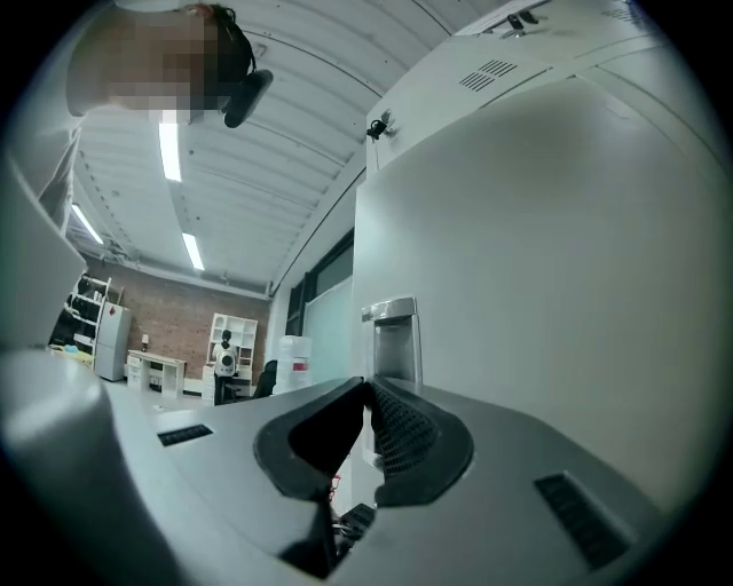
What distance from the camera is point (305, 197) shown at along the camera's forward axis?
6.045ft

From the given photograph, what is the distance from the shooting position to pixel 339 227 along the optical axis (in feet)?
6.50

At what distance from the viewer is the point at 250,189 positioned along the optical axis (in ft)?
5.31

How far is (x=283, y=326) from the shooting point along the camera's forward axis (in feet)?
11.09

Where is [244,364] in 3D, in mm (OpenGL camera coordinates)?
(-2794, -1652, -3287)

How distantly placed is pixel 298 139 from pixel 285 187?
597mm

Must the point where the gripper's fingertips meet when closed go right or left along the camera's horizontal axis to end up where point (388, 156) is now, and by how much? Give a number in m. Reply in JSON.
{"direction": "right", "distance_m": 0.040}

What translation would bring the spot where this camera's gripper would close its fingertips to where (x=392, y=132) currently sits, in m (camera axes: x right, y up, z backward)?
(0.050, 0.333, -0.132)

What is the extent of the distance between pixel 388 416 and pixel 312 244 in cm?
244.6

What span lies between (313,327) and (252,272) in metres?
2.20

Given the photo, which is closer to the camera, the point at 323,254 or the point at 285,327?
the point at 323,254

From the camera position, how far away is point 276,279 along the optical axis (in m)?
3.62

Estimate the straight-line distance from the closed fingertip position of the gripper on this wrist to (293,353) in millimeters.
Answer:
1356

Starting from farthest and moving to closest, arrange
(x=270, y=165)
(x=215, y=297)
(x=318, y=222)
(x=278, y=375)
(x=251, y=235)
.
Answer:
(x=215, y=297) > (x=251, y=235) > (x=318, y=222) > (x=270, y=165) > (x=278, y=375)

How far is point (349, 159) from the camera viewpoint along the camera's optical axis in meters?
1.44

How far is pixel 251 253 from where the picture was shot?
9.122 feet

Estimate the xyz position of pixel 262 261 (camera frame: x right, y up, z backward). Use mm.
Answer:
(-2043, 593, -3061)

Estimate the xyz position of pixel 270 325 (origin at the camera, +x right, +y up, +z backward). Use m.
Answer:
(-2.170, -0.758, -3.564)

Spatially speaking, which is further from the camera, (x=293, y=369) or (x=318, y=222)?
(x=318, y=222)

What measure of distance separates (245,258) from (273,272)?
70.8cm

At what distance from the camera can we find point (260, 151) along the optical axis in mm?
1240

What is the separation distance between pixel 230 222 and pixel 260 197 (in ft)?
2.50

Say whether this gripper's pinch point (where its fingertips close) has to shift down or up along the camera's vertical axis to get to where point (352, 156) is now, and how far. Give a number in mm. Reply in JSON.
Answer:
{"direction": "up", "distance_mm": 1356}

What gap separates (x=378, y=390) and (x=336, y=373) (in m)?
1.88

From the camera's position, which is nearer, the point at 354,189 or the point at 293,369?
the point at 293,369

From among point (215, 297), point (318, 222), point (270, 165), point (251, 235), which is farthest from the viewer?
point (215, 297)

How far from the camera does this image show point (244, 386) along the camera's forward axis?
303.6 centimetres
